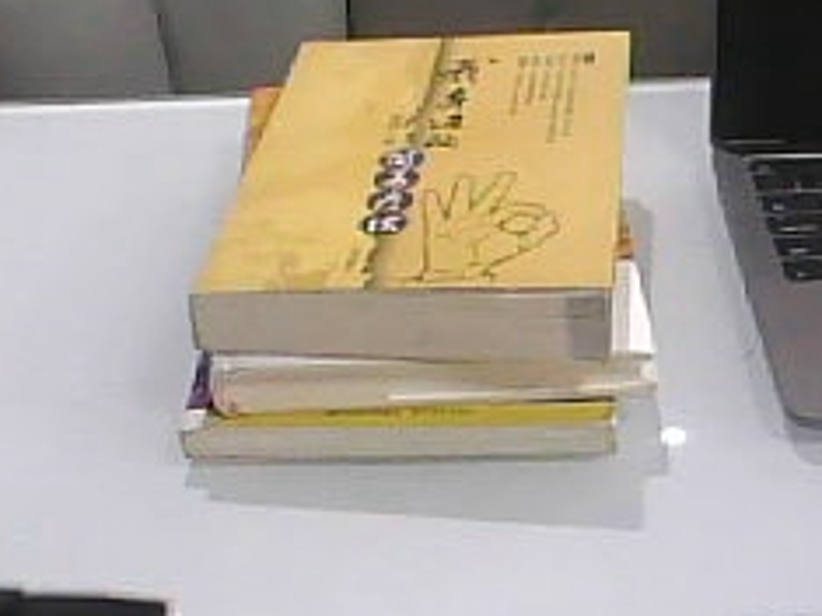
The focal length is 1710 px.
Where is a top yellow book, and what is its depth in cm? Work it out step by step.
Location: (435, 180)
Edges: (236, 196), (617, 196)
Size in pixels = 617 - 236 = 381 px
Actual size ≈ 14.4 cm
Depth = focal length * actual size / size in pixels = 1710 * 14.4 / 381 = 64.6 cm
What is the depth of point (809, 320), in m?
0.658
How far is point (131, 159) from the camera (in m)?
0.809
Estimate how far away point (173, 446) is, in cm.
62.2
